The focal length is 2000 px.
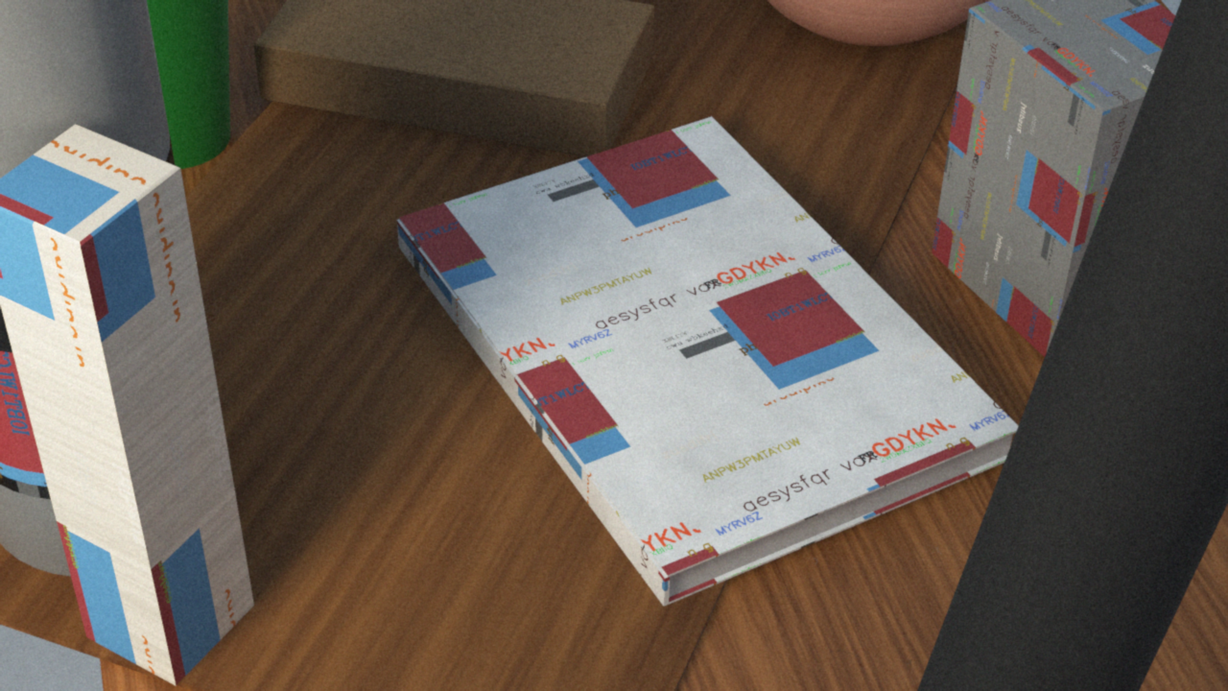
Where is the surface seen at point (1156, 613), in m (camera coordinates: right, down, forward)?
(0.110, 0.055, 0.406)

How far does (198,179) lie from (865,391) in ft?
1.053

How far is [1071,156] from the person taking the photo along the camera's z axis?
2.457 ft

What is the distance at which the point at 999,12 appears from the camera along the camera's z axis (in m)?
0.770

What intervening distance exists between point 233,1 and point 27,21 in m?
0.443

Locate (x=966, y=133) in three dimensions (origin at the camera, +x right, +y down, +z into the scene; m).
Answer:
(0.142, -0.085, 0.804)

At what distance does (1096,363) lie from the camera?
1.239 ft

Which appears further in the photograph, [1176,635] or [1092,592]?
[1176,635]

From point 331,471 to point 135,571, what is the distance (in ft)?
0.402

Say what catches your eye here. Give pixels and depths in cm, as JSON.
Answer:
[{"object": "book", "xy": [700, 354], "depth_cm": 78.1}]

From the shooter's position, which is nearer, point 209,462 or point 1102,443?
point 1102,443

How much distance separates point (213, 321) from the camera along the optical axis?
0.816 m

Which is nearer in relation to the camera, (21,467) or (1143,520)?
(1143,520)

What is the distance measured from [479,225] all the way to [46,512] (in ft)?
0.754

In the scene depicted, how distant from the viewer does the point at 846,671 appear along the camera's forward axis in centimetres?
69.0

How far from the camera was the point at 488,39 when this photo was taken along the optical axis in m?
0.914

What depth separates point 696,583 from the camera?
0.712m

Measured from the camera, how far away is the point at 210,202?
87.3 cm
